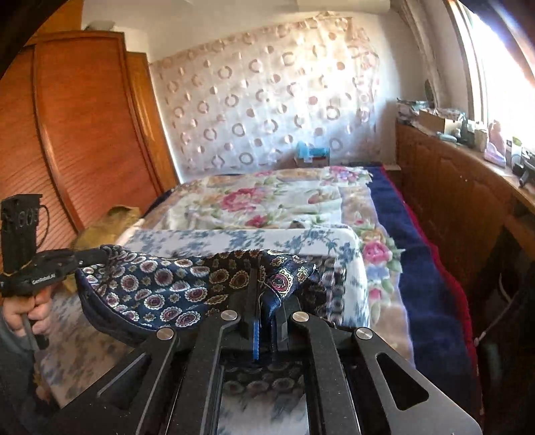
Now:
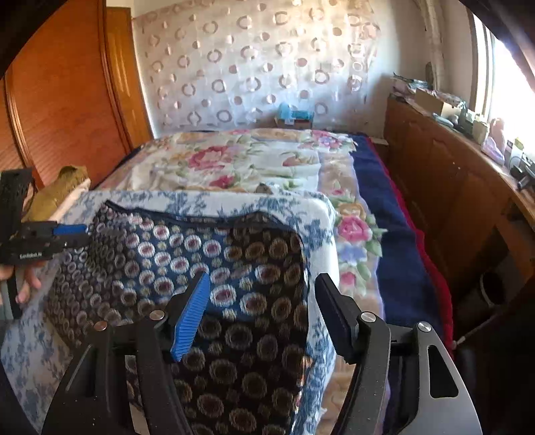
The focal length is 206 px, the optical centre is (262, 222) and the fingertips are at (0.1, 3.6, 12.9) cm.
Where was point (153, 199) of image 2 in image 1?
[216, 237]
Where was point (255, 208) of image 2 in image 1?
[302, 239]
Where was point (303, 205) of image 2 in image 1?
[336, 233]
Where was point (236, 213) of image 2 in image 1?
[288, 245]
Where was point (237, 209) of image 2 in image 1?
[289, 241]
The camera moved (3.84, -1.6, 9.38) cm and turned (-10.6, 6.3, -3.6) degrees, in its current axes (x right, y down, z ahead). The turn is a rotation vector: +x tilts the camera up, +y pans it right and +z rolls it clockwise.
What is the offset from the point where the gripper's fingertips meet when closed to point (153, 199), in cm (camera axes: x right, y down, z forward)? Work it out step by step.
Match in image 1: (216, 237)
Lens distortion: too large to triangulate
Depth by eye ≈ 29.4 cm
Right of the camera ≈ -17.4 cm
Down from the camera ≈ -3.5 cm
From the fingertips = (right, down, depth) - fingertips = (-17.4, -3.5, 29.4) - (0.1, 3.6, 12.9) = (-17.5, -7.1, 16.5) cm
Between the fingers? no
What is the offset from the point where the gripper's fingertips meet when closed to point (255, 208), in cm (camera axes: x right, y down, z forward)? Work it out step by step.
Match in image 1: (302, 239)
Lens distortion: small
Corrected for the turn = (302, 239) rotated by (10.6, -6.3, 3.6) degrees = (279, 203)
Shift in x = 279 - 255 = 24 px
Pixels from centre = 279 - 262 = 17 px
Depth = (focal length · move right - pixels from centre · move ahead) / shift = (206 · 3.84 - 17 · 9.38) / 24 = (791.04 - 159.46) / 24 = 631.58 / 24 = 26.3 cm
Right of the camera = (x - centre x) · depth / focal length = (255 - 262) · 26.3 / 206 = -0.9 cm
Down from the camera = (y - centre y) · depth / focal length = (208 - 222) · 26.3 / 206 = -1.8 cm
From the fingertips = (right, down, depth) - fingertips = (-0.9, -1.8, 26.3) - (0.1, 3.6, 12.9) = (-1.0, -5.4, 13.4) cm
Between the fingers? no
